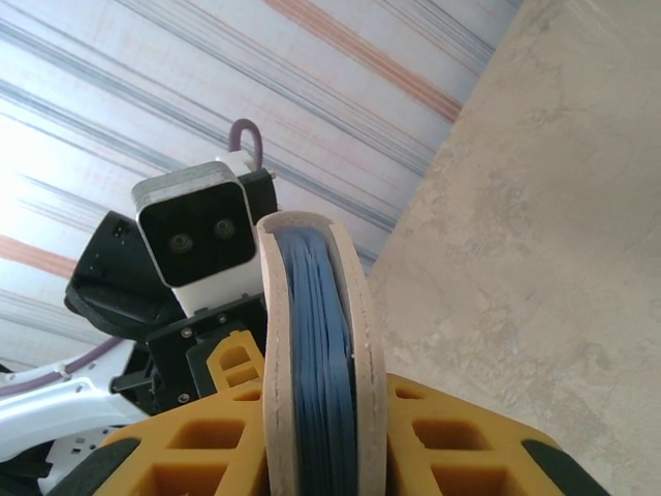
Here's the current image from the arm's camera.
Taking depth into account, pixel (511, 199) and pixel (44, 409) are 19.5 in apart.
The estimated depth of pixel (203, 179) from the camera is 6.5 in.
From the viewpoint of this photo, pixel (514, 337) is 15.3 in away.
Of pixel (163, 421) and pixel (511, 199), the lower depth value goes to pixel (163, 421).
Pixel (522, 214) has a depth from the camera of 17.4 in.
Pixel (292, 398) has a depth from the camera of 2.5 in.
The distance between the lens and pixel (44, 409) is 12.6 in.
